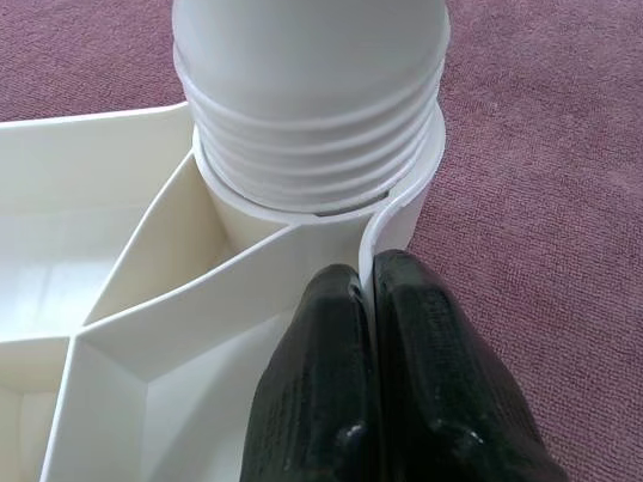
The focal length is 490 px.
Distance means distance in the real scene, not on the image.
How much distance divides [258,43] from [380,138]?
0.091ft

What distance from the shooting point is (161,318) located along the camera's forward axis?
125 mm

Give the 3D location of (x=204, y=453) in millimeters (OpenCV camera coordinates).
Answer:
(-33, 60, 139)

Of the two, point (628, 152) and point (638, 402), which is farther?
point (628, 152)

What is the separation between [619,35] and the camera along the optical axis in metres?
0.20

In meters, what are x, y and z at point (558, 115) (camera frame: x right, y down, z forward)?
(0.087, -0.046, 0.177)

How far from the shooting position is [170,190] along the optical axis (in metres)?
0.14

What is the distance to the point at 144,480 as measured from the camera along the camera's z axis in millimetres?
138

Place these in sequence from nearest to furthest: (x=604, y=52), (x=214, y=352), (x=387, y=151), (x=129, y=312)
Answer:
(x=387, y=151)
(x=129, y=312)
(x=214, y=352)
(x=604, y=52)

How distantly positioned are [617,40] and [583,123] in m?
0.05

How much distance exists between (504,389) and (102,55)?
0.23 meters

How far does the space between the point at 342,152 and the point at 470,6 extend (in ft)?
0.54

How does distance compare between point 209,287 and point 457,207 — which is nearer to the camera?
point 209,287

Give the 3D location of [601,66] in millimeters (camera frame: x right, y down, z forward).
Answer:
(109, -68, 187)

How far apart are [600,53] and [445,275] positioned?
0.12m

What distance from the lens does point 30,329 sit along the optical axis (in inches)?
6.35

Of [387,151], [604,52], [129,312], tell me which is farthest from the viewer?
[604,52]

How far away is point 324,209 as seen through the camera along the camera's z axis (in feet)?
0.34

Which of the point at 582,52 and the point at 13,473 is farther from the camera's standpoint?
the point at 582,52

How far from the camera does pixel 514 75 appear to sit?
0.623 feet

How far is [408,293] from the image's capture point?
7.6 cm

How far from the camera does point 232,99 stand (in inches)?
3.37
